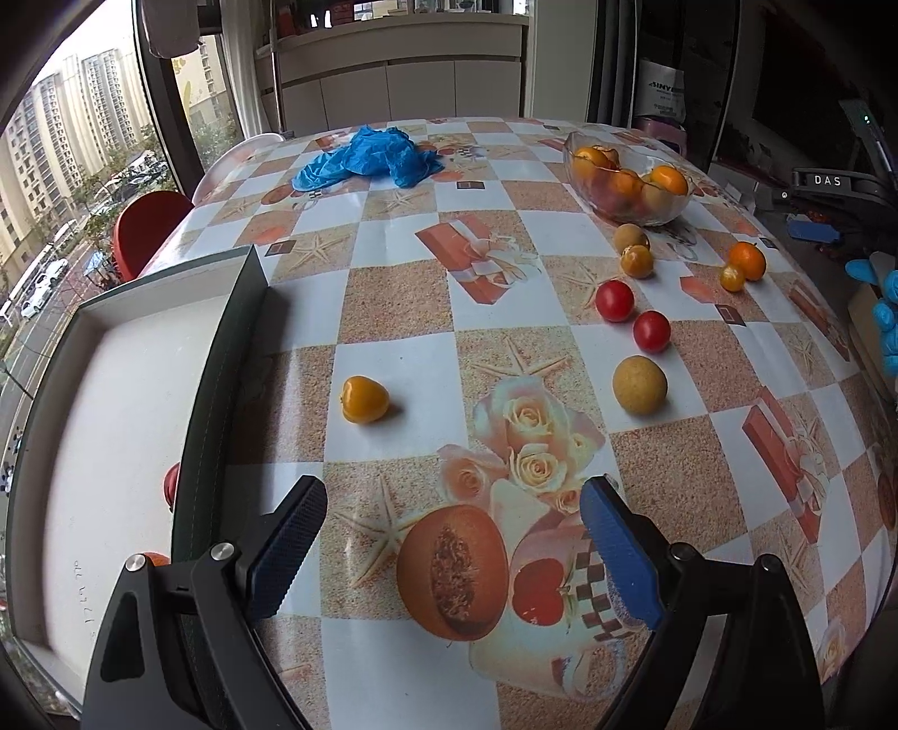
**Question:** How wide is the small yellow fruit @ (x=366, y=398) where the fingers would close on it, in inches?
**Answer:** 0.8

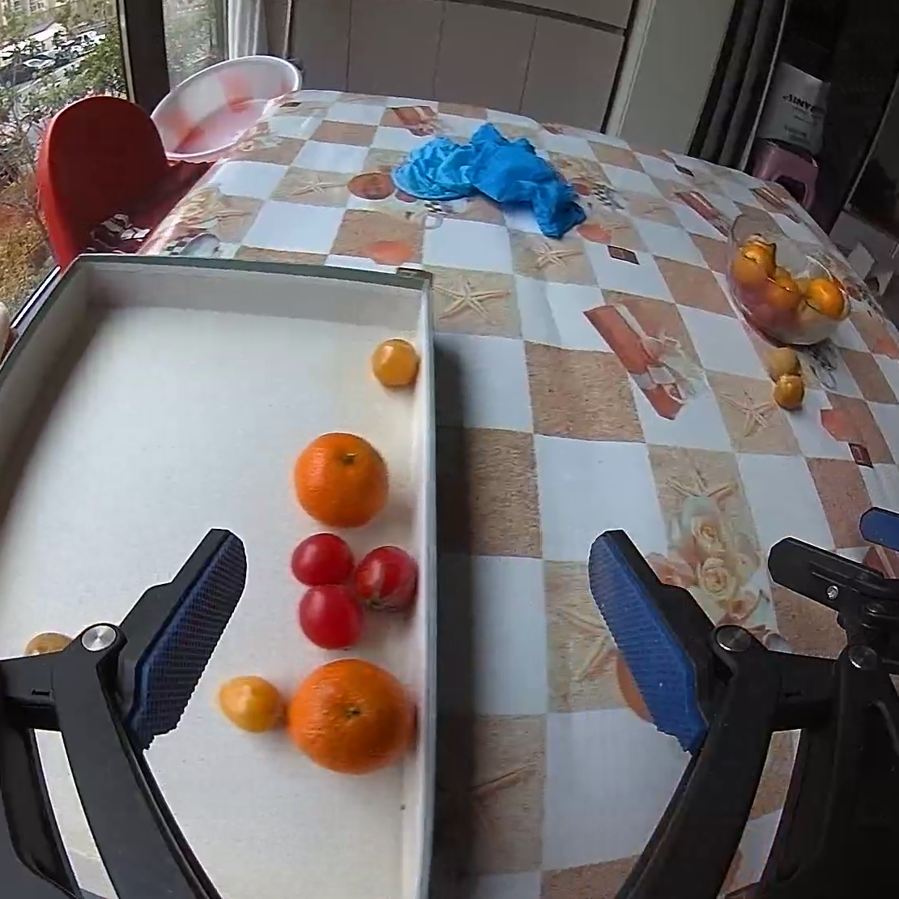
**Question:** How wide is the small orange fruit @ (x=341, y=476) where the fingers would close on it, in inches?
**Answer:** 1.4

